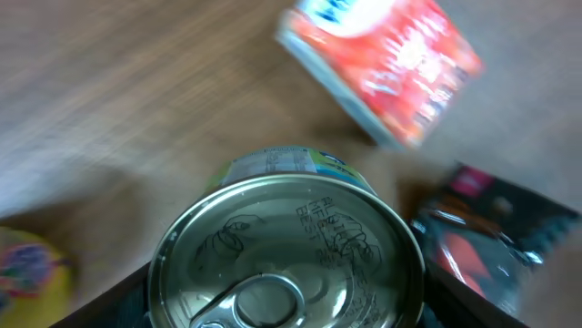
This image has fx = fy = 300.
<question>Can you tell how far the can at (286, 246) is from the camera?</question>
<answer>about 7.4 centimeters</answer>
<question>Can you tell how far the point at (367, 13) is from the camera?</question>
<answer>about 11.1 centimeters</answer>
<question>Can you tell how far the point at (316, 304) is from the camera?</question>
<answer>about 7.7 centimeters</answer>
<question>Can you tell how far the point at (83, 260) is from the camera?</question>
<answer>about 13.1 centimeters</answer>
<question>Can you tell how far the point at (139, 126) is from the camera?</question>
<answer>about 13.1 centimeters</answer>
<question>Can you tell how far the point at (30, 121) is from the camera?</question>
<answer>about 12.4 centimeters</answer>
